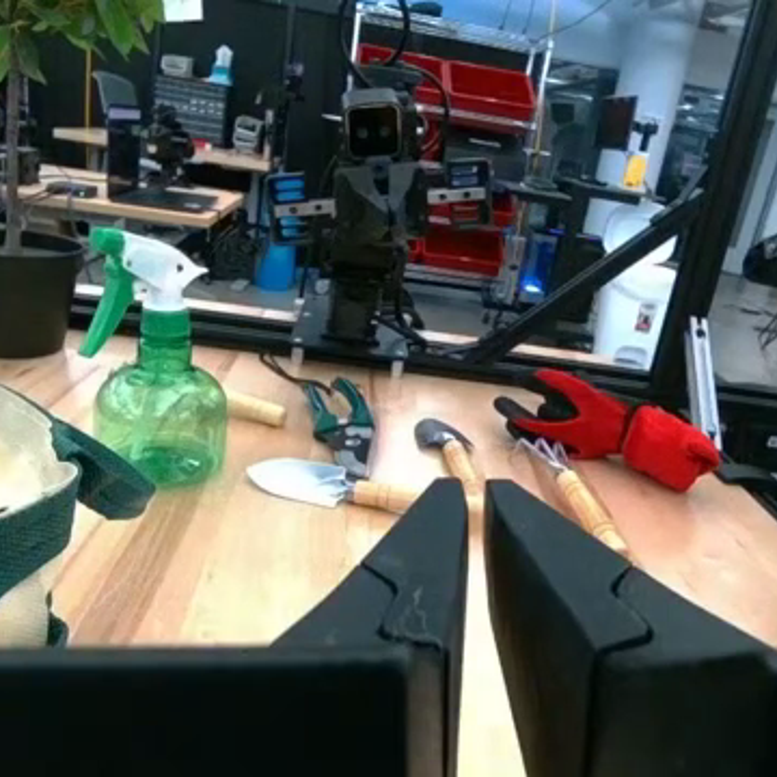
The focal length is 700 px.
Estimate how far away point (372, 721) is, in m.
0.036
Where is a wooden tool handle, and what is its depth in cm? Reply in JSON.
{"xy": [583, 499], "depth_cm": 50.6}
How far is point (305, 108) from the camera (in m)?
4.602
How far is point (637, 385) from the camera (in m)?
0.810
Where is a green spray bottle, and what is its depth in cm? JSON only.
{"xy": [160, 400], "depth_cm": 45.3}
